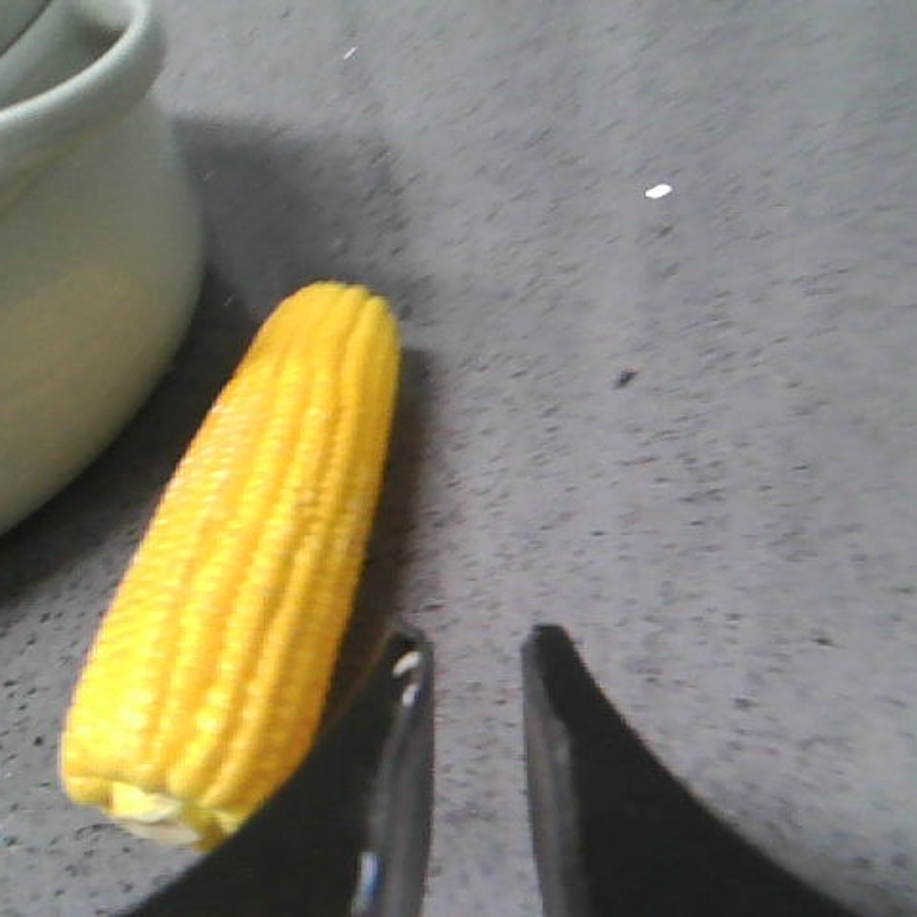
**Question:** For the pot at x=31, y=239 to end up at the corn, does it shift right or left?
**Answer:** Right.

**Question:** Should the pot at x=31, y=239 go down or up in the frame in order to reach the corn?
**Answer:** Down.

